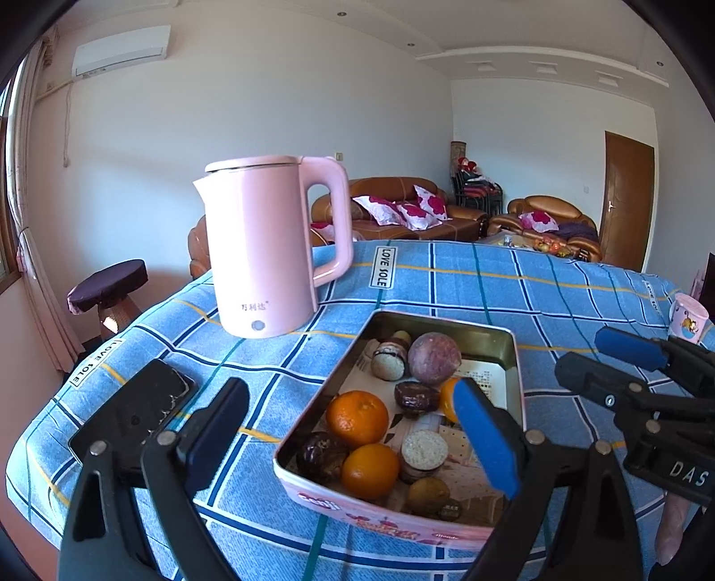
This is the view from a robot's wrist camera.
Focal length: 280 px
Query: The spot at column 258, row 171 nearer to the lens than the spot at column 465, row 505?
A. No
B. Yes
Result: A
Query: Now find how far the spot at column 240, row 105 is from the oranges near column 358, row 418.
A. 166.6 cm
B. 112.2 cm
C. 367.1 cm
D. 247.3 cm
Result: D
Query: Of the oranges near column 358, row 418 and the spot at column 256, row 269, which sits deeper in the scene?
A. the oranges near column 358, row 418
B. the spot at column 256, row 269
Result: B
